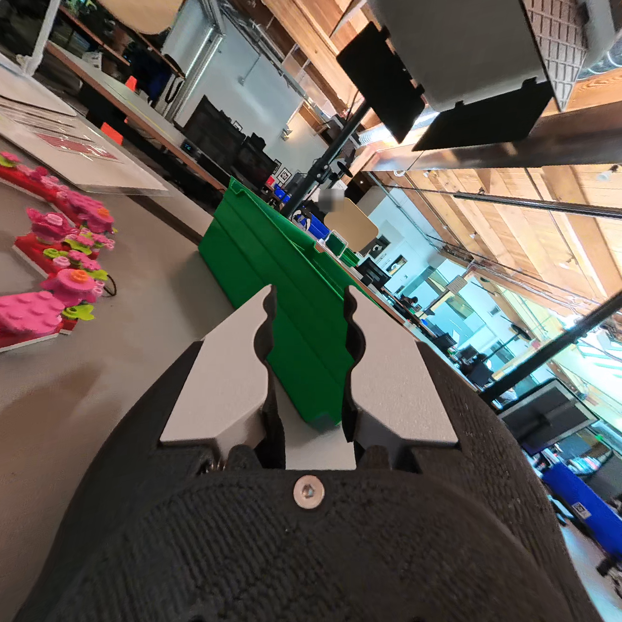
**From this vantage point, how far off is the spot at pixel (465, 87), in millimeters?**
The camera is 396 mm from the spot at pixel (465, 87).

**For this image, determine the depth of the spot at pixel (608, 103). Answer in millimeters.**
1909 mm.

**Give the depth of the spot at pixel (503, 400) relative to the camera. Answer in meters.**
About 4.346 m.

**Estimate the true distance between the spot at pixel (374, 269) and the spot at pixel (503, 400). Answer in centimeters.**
That's roughly 339.6 cm.

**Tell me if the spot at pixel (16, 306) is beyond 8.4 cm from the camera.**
Yep.

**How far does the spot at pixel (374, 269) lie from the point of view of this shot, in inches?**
121.3 in or so.

